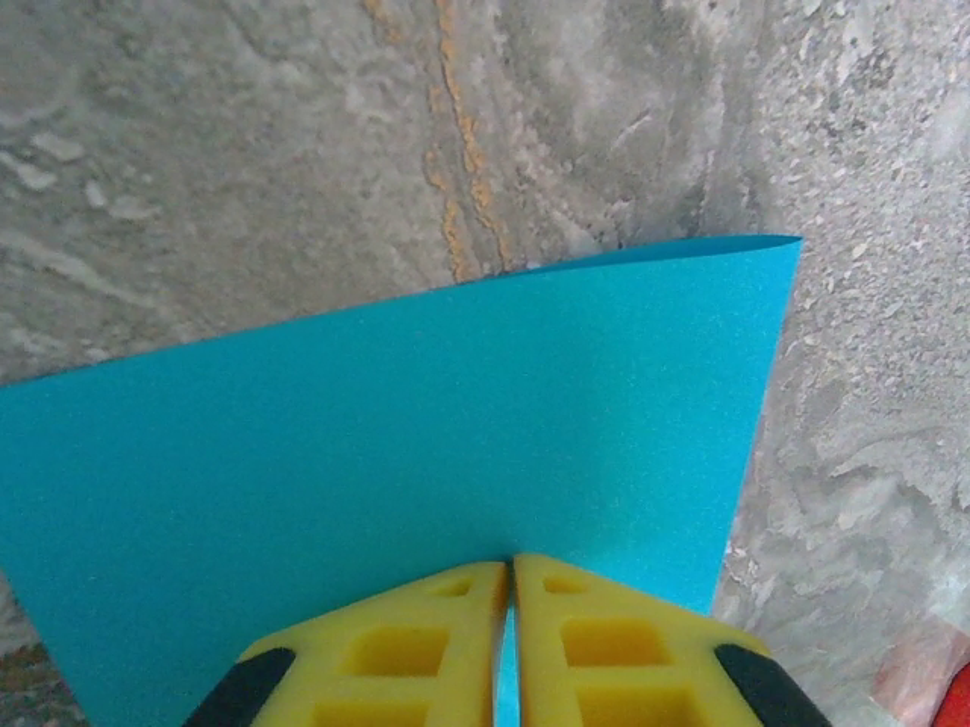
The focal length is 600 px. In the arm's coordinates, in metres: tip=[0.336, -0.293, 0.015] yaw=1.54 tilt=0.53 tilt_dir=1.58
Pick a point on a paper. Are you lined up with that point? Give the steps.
Paper: pixel (203, 496)
Spot straight below the gripper: (500, 587)
Offset right in the picture ≈ -0.037 m
Offset up in the picture ≈ 0.033 m
Picture right, in the arm's axes = (cos(yaw), sin(yaw)) = (cos(1.54), sin(1.54)) = (0.031, 1.000)
Picture up, in the arm's axes = (-sin(yaw), cos(yaw)) = (-1.000, 0.031)
Move = offset right × picture right + offset up × picture up = -0.037 × (0.031, 1.000) + 0.033 × (-1.000, 0.031) = (-0.034, -0.036) m
New position = tip + move = (0.336, -0.293) + (-0.034, -0.036) = (0.302, -0.329) m
Distance to move = √((-0.034)² + (-0.036)²) = 0.050 m
Lined up (within 0.02 m)? 0.050 ≥ 0.02, so no
